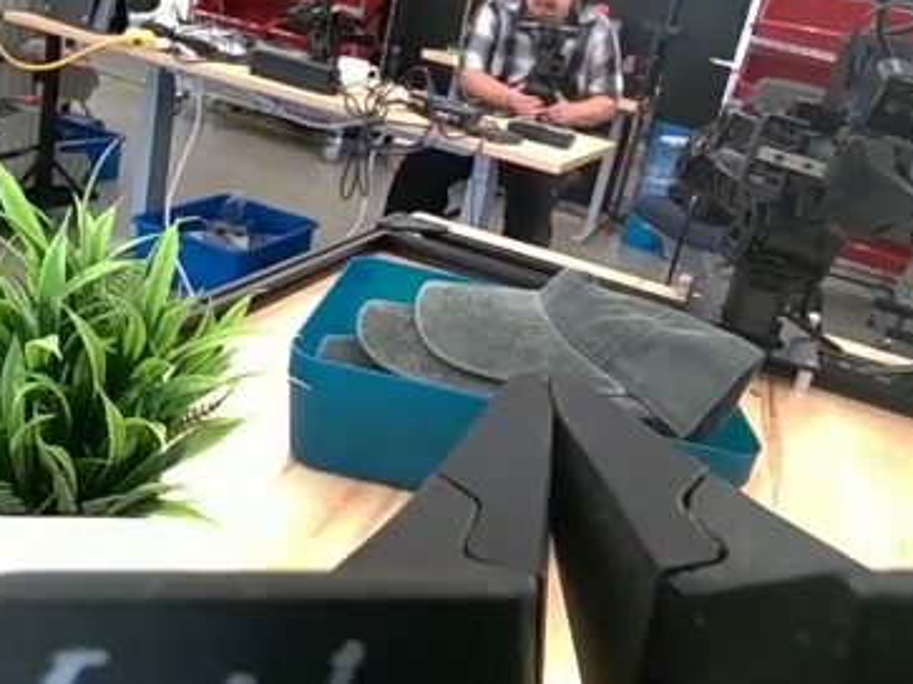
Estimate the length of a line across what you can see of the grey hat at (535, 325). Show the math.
Physical size ≈ 19.8 cm
Opposite edges: (420, 291), (742, 388)
Size in the image = sqrt((742 - 420)^2 + (388 - 291)^2) = 336 px
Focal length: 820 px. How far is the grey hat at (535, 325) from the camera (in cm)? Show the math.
Depth = focal length * physical size / size in the image = 820 * 19.8 / 336 = 48.3 cm
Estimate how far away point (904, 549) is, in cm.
52.0
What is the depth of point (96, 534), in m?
0.268
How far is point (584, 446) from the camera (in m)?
0.082
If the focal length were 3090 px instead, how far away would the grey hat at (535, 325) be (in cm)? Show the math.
Depth = focal length * physical size / size in the image = 3090 * 19.8 / 336 = 182.1 cm
